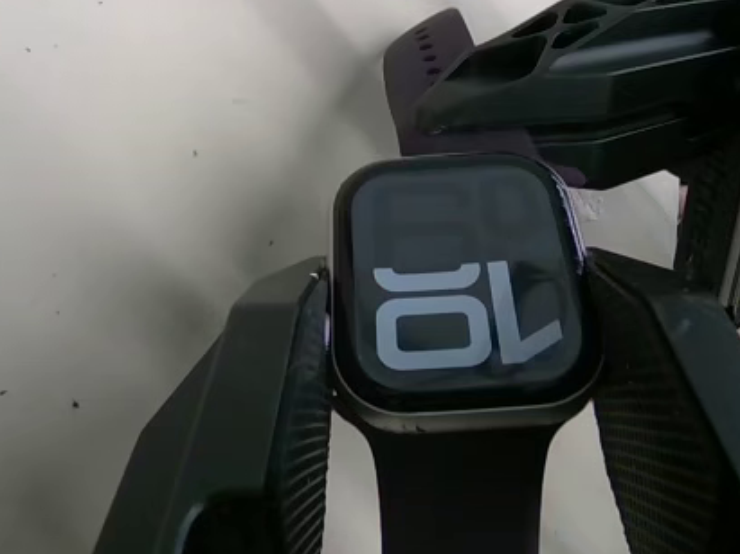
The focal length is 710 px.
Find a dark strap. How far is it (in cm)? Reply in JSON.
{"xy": [460, 490], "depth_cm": 9.1}
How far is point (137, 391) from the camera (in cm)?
13.3
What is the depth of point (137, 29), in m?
0.165
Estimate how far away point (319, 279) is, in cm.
9.4
